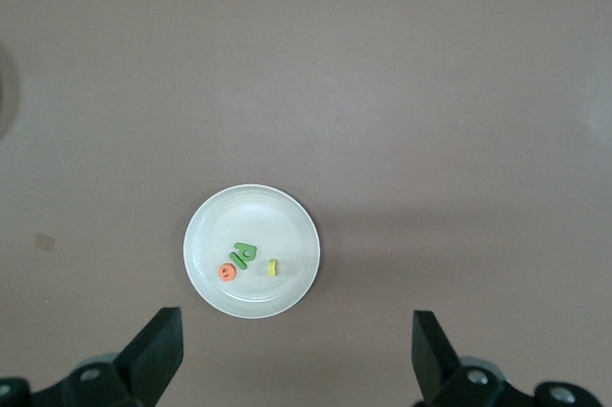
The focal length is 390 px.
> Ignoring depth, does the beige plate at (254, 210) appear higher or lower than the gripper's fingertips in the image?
higher
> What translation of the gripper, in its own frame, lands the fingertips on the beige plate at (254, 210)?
9.2 centimeters left / 4.0 centimeters down / 41.9 centimeters forward
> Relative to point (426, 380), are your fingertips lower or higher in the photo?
higher
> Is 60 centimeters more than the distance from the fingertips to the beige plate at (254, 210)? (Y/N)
Y
